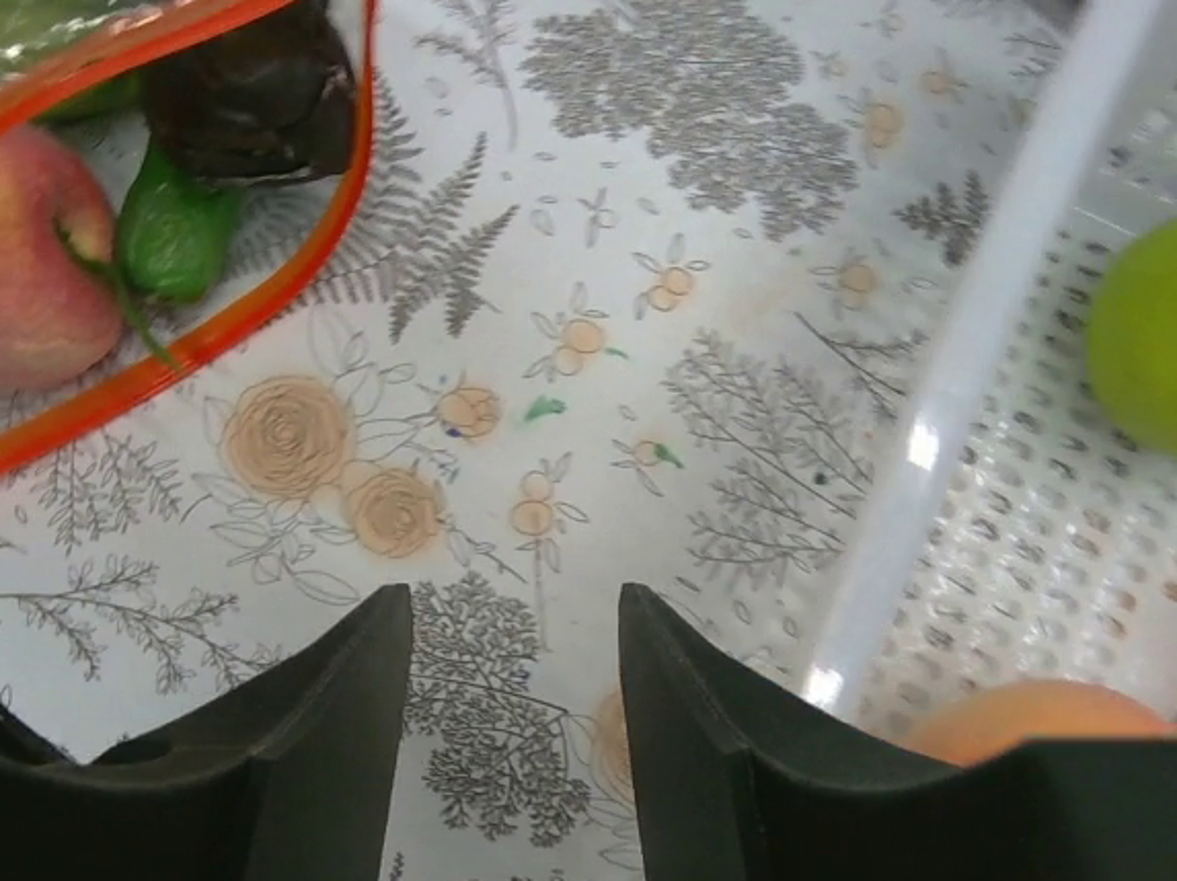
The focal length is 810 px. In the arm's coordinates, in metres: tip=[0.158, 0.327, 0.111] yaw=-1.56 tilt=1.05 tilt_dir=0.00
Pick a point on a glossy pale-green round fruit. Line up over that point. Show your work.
Glossy pale-green round fruit: at (1132, 313)
Going straight down, the gripper lands at: (510, 622)
Offset right in the picture ≈ 0.170 m
Offset up in the picture ≈ 0.083 m
Picture right, in the arm's axes = (cos(yaw), sin(yaw)) = (cos(-1.56), sin(-1.56)) = (0.011, -1.000)
Picture up, in the arm's axes = (-sin(yaw), cos(yaw)) = (1.000, 0.011)
Move = offset right × picture right + offset up × picture up = 0.170 × (0.011, -1.000) + 0.083 × (1.000, 0.011) = (0.085, -0.169) m
Target = tip + move = (0.158, 0.327) + (0.085, -0.169) = (0.243, 0.158) m
Distance to move = √(0.085² + (-0.169)²) = 0.189 m
Lined up before moving (within 0.02 m)? 0.189 ≥ 0.02, so no
